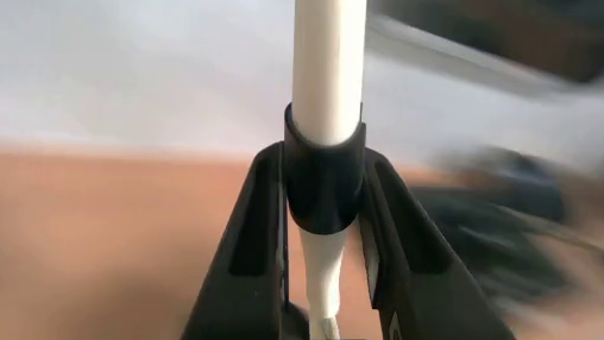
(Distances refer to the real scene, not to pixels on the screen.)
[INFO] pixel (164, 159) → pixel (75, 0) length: 31.0 centimeters
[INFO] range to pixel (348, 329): 60.8 centimeters
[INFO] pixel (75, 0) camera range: 52.6 centimeters
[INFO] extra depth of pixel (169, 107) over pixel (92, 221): 13.8 centimeters
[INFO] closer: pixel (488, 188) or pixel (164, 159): Pixel (164, 159)
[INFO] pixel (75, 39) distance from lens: 56.1 centimeters
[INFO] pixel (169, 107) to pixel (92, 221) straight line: 24.7 centimeters
